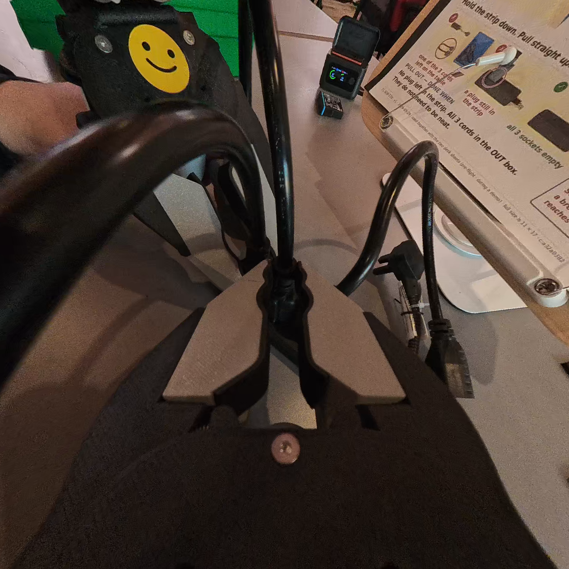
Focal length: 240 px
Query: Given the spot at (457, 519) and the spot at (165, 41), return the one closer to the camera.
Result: the spot at (457, 519)
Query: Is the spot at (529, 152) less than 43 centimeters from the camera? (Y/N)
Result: Y
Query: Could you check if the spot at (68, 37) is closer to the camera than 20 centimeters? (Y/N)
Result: Y
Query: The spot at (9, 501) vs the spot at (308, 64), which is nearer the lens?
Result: the spot at (9, 501)
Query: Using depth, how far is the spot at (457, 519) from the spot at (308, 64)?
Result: 68.5 centimeters
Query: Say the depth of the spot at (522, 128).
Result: 18.2 centimeters
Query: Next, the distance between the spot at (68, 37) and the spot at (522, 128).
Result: 28.2 centimeters
